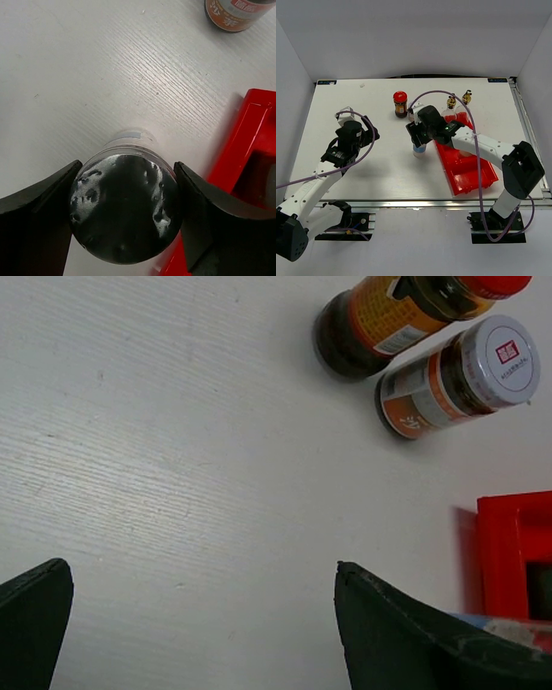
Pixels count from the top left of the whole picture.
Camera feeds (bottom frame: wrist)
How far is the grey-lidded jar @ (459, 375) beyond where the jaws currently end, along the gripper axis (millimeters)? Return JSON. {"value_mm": 191}
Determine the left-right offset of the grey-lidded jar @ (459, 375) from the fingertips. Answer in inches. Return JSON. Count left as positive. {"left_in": -6.5}
